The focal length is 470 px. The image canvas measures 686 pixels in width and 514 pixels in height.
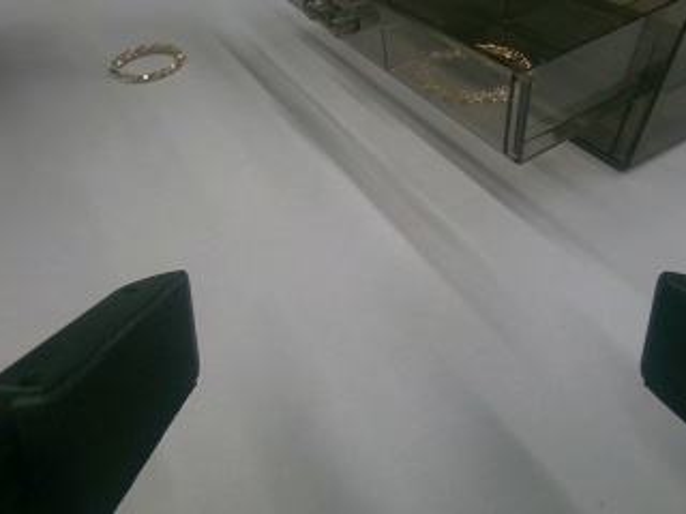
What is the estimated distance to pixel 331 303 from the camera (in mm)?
158

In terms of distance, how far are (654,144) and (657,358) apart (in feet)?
0.470

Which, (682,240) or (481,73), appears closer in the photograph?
(481,73)

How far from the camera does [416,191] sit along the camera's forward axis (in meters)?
0.192

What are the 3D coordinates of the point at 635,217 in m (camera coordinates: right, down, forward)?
(0.112, -0.015, 0.171)

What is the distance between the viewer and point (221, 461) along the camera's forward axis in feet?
0.416

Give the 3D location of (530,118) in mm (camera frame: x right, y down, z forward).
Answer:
(57, -42, 138)

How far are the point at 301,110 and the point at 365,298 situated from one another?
12.8 centimetres

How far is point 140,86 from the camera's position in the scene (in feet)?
0.909

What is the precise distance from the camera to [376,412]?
0.430ft

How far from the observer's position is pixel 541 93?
134mm

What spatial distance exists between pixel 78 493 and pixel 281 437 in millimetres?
80

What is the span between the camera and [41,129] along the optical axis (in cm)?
25.4

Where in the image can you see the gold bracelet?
[461,73]

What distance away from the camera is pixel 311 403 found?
0.135 metres

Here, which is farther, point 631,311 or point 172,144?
point 172,144

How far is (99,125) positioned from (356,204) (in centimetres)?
15.6

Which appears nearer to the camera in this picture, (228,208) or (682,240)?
(682,240)
